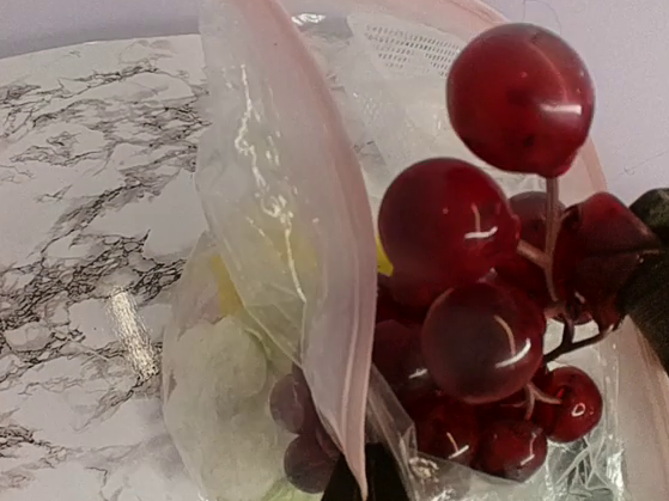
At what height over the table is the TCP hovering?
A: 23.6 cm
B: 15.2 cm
A
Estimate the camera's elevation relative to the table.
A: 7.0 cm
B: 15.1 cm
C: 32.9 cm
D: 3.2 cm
C
